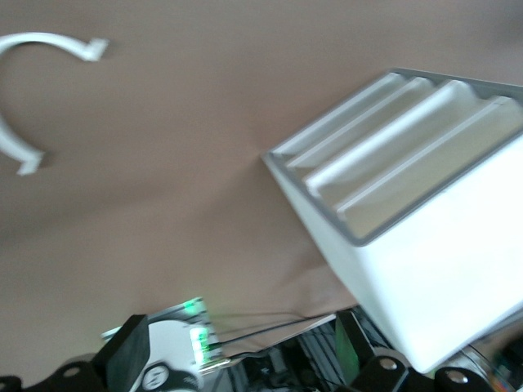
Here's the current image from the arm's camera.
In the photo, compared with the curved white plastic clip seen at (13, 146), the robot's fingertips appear lower.
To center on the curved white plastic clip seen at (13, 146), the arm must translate left.
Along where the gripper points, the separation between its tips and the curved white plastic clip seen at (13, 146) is 0.239 meters.
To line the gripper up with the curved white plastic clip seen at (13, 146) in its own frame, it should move 0.304 meters to the left and 0.108 meters up.
